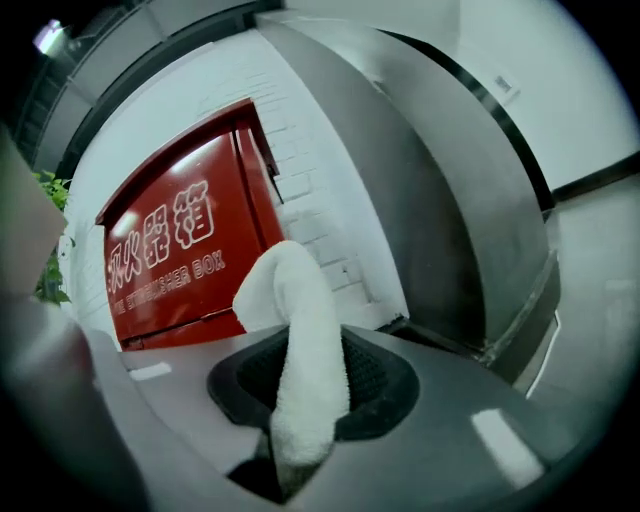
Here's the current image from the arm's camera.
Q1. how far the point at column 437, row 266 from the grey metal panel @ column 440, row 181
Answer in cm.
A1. approx. 12.6 centimetres

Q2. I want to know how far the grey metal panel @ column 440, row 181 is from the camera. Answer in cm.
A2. approx. 14.6 centimetres

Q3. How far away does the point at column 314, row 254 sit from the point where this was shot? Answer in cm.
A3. approx. 36.9 centimetres

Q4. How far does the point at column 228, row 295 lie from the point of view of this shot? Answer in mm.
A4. approx. 120 millimetres

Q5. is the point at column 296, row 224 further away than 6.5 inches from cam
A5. yes

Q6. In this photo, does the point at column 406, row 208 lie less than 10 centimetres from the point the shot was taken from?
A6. no

